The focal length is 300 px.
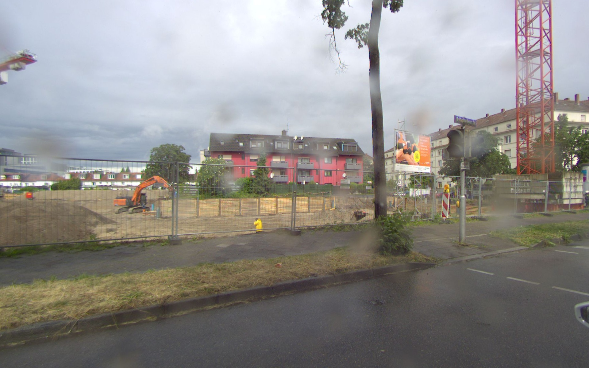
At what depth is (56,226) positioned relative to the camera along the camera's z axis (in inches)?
937

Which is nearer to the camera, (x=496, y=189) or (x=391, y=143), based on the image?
(x=391, y=143)

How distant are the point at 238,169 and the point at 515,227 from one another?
55.6m

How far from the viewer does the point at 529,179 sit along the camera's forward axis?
82.1 feet

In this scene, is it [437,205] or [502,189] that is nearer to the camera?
[437,205]

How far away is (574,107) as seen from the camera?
189 feet

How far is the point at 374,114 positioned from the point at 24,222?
27.6 metres

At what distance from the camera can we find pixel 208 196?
42625mm

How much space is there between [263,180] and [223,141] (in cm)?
1976

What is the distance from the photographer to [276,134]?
68.7 m

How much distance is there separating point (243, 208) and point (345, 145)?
33.2m

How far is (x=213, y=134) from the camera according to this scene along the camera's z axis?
2554 inches

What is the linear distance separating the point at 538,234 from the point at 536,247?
0.65 meters

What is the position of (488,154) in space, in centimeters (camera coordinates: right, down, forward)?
(2683, -430, 4218)

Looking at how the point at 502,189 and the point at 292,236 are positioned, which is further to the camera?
the point at 502,189

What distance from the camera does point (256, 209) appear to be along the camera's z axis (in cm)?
4587

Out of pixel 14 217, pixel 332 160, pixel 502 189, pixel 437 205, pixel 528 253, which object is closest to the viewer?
pixel 528 253

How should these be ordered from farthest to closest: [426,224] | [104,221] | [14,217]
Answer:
1. [104,221]
2. [14,217]
3. [426,224]

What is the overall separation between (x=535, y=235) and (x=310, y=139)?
6239 cm

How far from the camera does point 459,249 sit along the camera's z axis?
7.73m

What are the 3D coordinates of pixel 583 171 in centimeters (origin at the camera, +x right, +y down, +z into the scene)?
(2908, -145, 3062)

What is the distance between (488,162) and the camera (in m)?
41.5

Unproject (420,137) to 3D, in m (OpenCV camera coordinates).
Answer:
(6.76, -2.55, 16.52)
